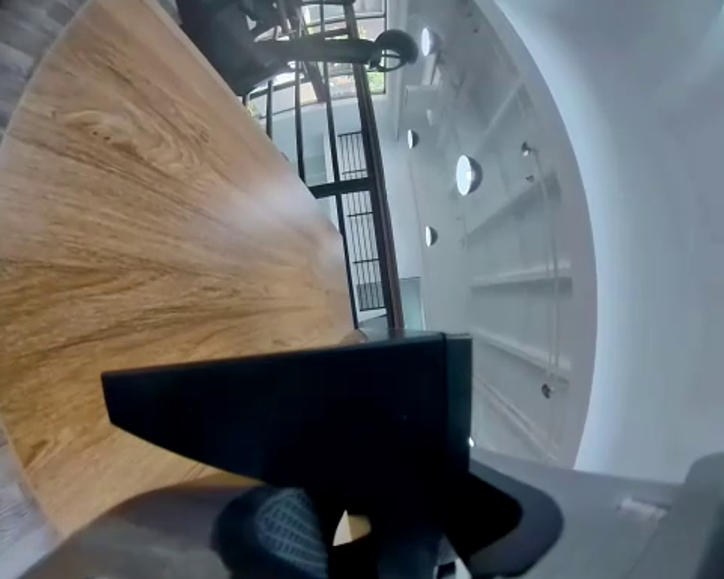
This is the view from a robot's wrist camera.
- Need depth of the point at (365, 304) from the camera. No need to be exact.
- 6.8 m
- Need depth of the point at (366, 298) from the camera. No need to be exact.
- 6.8 m
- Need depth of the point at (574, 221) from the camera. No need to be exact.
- 1.1 m
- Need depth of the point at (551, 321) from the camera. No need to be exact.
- 2.9 m
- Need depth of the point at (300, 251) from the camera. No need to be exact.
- 0.5 m
